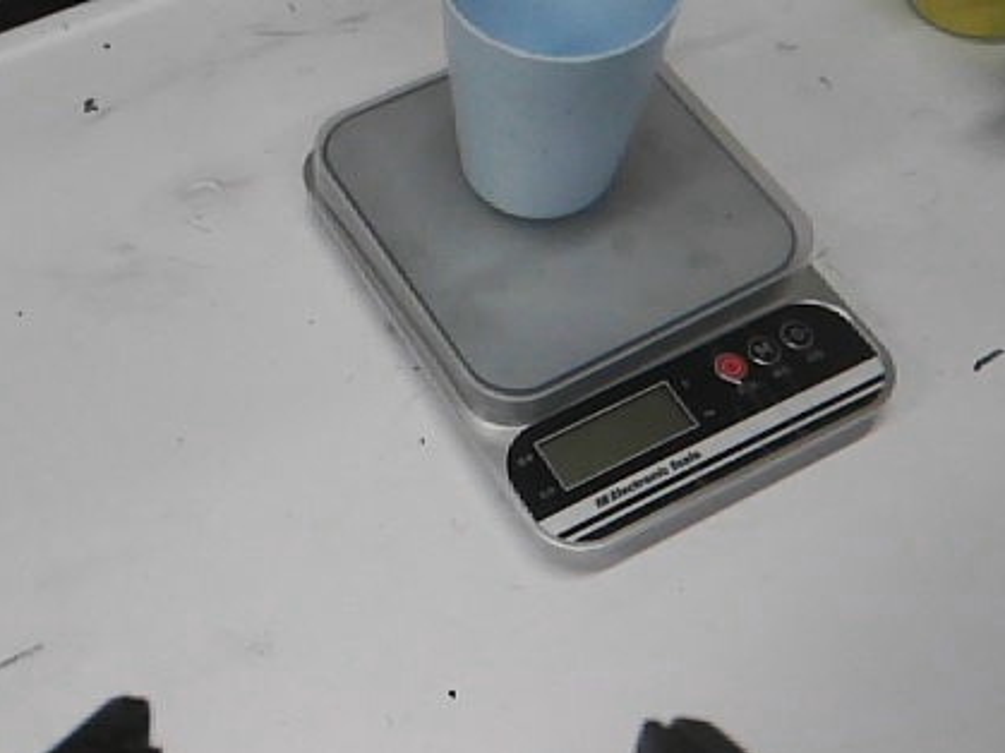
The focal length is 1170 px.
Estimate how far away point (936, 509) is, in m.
0.413
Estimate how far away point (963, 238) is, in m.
0.469
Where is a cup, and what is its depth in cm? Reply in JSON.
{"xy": [548, 73], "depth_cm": 34.8}
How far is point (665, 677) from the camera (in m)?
0.384
